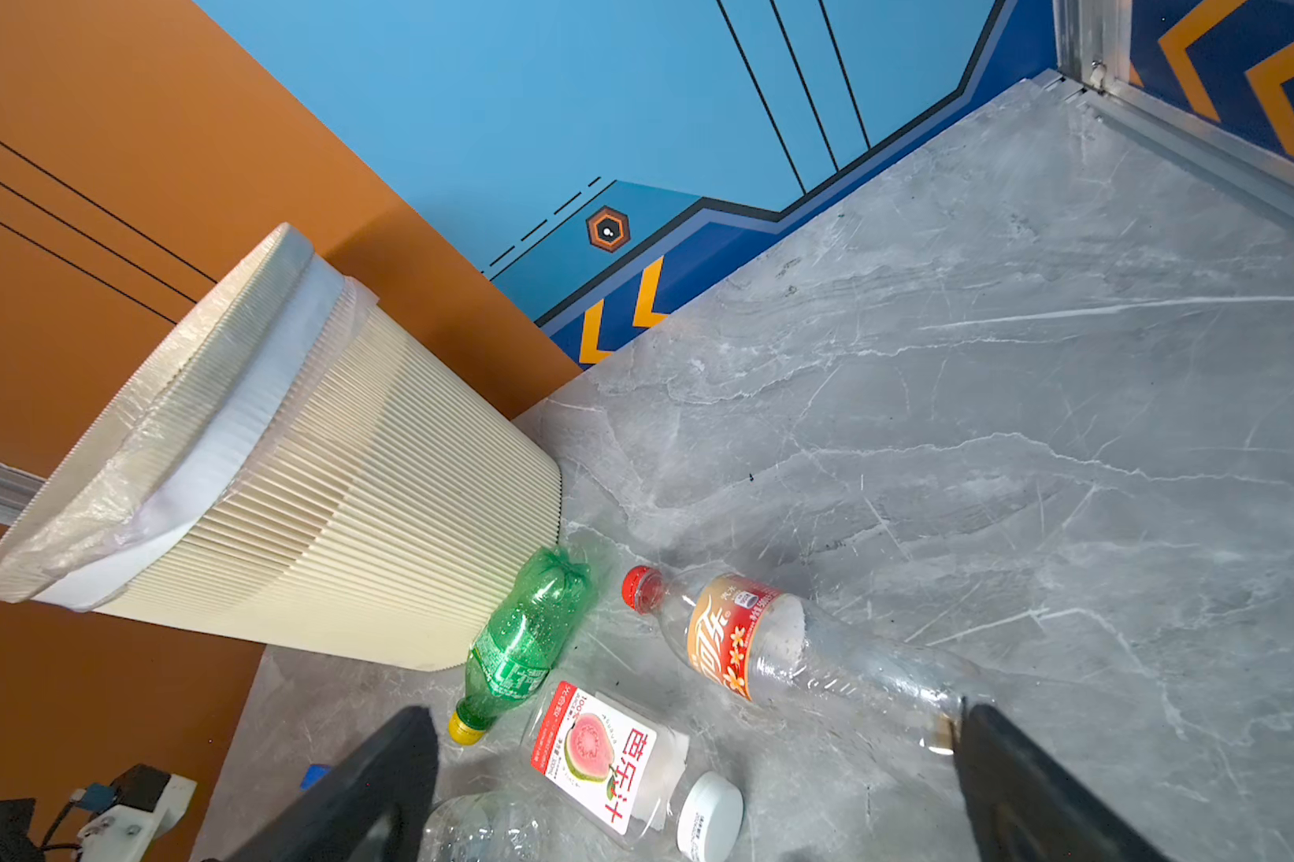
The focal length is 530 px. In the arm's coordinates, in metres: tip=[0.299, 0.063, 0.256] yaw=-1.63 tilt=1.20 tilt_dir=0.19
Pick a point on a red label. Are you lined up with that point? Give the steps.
Red label: pixel (735, 599)
Going straight down, the gripper lands at: (959, 816)
Gap right in the picture ≈ -0.085 m
Gap up in the picture ≈ 0.101 m
Picture right, in the arm's axes = (cos(yaw), sin(yaw)) = (cos(-1.63), sin(-1.63)) = (-0.059, -0.998)
Picture up, in the arm's axes = (-sin(yaw), cos(yaw)) = (0.998, -0.059)
Move = gap right * picture right + gap up * picture up = -0.085 * (-0.059, -0.998) + 0.101 * (0.998, -0.059) = (0.106, 0.079) m
Goal = tip + move = (0.299, 0.063) + (0.106, 0.079) = (0.405, 0.142) m
Length of the move = sqrt(0.106^2 + 0.079^2) = 0.132 m
Lined up (within 0.02 m)? 0.132 >= 0.02, so no
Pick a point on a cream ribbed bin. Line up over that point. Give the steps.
Cream ribbed bin: pixel (383, 511)
Going straight down, the gripper lands at: (959, 816)
Gap right in the picture ≈ -0.303 m
Gap up in the picture ≈ 0.171 m
Picture right, in the arm's axes = (cos(yaw), sin(yaw)) = (cos(-1.63), sin(-1.63)) = (-0.059, -0.998)
Picture up, in the arm's axes = (-sin(yaw), cos(yaw)) = (0.998, -0.059)
Move = gap right * picture right + gap up * picture up = -0.303 * (-0.059, -0.998) + 0.171 * (0.998, -0.059) = (0.189, 0.292) m
Goal = tip + move = (0.299, 0.063) + (0.189, 0.292) = (0.488, 0.355) m
Length of the move = sqrt(0.189^2 + 0.292^2) = 0.348 m
Lined up to begin with (within 0.02 m)? 0.348 >= 0.02, so no
